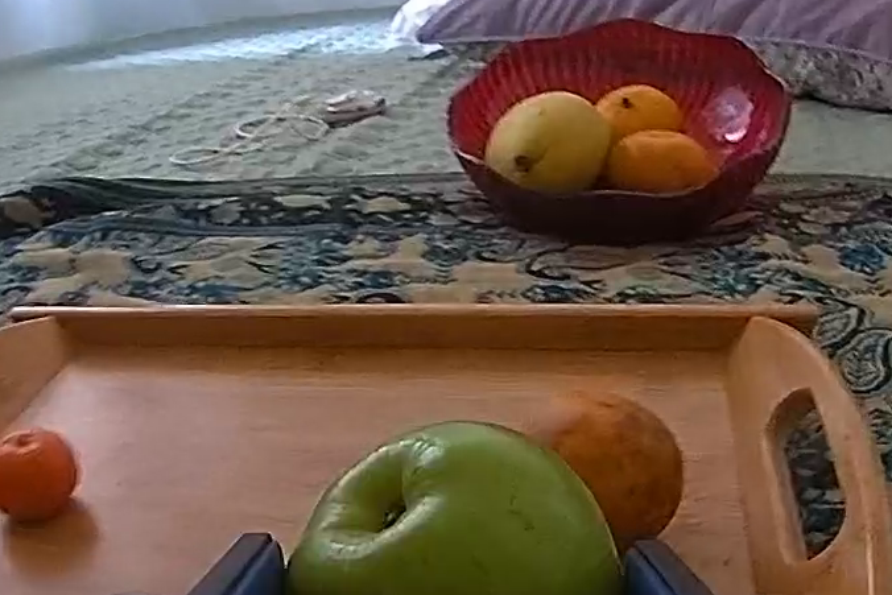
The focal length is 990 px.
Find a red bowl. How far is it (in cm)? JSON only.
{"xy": [620, 85], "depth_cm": 66.9}
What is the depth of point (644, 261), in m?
0.527
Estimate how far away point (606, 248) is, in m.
0.552
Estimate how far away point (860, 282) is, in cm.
47.0
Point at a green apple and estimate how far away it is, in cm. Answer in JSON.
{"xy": [455, 586], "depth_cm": 11.6}
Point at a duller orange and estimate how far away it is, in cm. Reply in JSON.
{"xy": [620, 461], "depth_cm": 27.3}
